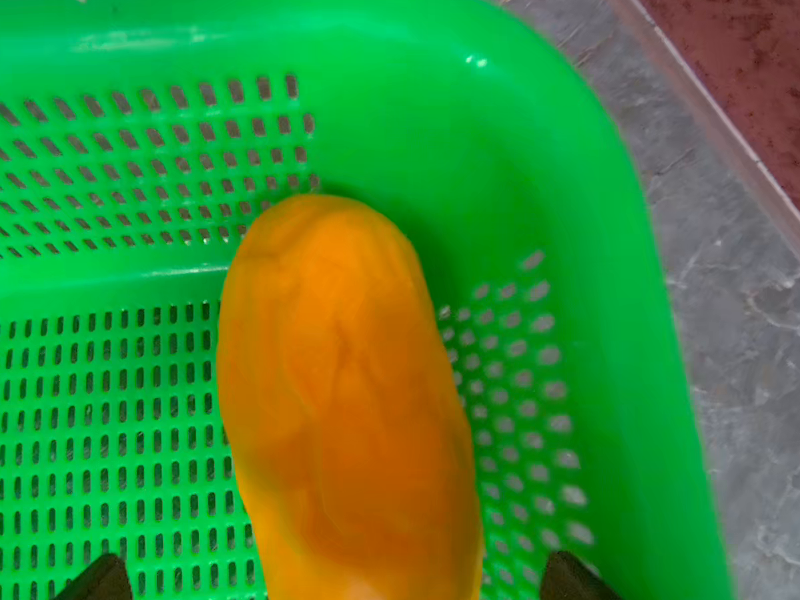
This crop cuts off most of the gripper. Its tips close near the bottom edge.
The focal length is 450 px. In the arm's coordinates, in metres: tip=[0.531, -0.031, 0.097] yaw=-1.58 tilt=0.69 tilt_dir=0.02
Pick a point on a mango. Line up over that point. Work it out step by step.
Mango: pixel (347, 456)
Going straight down, the gripper lands at: (339, 567)
Gap right in the image: about 0.002 m
Gap up in the image: about 0.024 m
Image right, in the arm's axes = (cos(yaw), sin(yaw)) = (cos(-1.58), sin(-1.58)) = (-0.009, -1.000)
Image up, in the arm's axes = (-sin(yaw), cos(yaw)) = (1.000, -0.009)
Move = gap right * image right + gap up * image up = 0.002 * (-0.009, -1.000) + 0.024 * (1.000, -0.009) = (0.024, -0.002) m
Target = tip + move = (0.531, -0.031) + (0.024, -0.002) = (0.555, -0.033) m
Distance to move = sqrt(0.024^2 + (-0.002)^2) = 0.024 m
Already lined up (within 0.02 m)? 0.024 >= 0.02, so no
